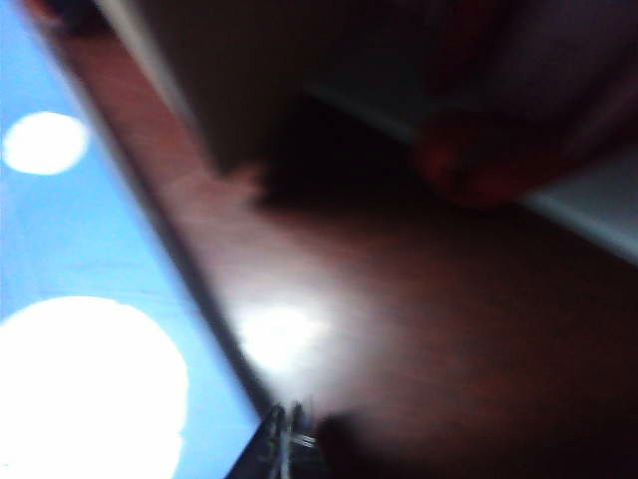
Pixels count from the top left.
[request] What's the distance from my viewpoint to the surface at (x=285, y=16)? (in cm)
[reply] 10.2 centimetres
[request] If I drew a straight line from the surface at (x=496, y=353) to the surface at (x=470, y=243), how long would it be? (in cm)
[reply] 3.0 centimetres
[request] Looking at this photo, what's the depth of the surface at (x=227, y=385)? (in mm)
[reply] 123 millimetres
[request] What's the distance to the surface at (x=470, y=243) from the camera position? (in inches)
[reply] 5.0 inches
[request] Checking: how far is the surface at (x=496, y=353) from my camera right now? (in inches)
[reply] 4.6 inches
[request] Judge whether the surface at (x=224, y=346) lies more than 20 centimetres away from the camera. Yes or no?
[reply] No
